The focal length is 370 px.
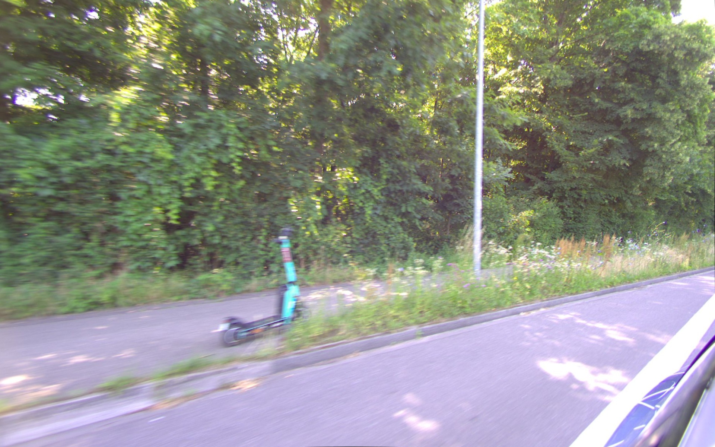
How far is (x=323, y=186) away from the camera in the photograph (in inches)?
364

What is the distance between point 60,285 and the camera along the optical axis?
586 centimetres

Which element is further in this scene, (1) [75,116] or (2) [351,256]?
(2) [351,256]

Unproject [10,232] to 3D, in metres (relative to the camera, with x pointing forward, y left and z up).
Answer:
(5.94, 5.50, -0.21)

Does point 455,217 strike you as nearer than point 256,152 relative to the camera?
No

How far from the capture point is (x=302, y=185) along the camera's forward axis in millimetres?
8557

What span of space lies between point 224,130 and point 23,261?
370 centimetres

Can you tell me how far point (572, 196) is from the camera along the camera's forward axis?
53.7 feet

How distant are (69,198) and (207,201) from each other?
224 cm

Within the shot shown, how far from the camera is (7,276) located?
555cm

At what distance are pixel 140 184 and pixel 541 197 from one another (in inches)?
598

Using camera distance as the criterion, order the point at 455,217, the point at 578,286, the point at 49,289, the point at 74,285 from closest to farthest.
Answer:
the point at 49,289
the point at 74,285
the point at 578,286
the point at 455,217

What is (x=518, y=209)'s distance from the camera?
15.8 m

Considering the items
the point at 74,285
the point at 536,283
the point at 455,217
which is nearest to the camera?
the point at 74,285

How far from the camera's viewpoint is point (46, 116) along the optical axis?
23.5 ft

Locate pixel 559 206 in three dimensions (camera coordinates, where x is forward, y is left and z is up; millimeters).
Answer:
(15550, -8682, 532)

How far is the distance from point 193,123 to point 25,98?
2.52 m

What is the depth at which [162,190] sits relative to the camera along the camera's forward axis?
6.68 meters

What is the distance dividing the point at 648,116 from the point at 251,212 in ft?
53.0

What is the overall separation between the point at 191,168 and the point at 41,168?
218cm

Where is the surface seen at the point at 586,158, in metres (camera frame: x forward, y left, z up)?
(15.76, -9.98, 2.50)

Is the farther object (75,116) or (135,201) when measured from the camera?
(75,116)

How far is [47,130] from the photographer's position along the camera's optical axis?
22.1ft
